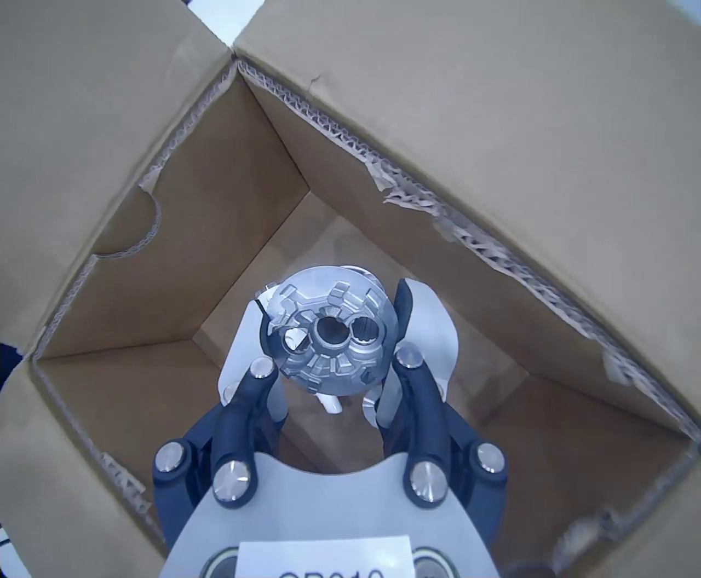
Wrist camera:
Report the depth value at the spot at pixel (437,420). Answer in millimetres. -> 70
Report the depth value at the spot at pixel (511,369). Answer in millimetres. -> 244
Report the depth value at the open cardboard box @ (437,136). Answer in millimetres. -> 113
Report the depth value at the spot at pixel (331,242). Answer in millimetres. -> 278
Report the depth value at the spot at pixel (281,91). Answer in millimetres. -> 135
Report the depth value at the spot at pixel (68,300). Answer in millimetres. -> 149
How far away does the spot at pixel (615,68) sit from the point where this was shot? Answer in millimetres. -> 93
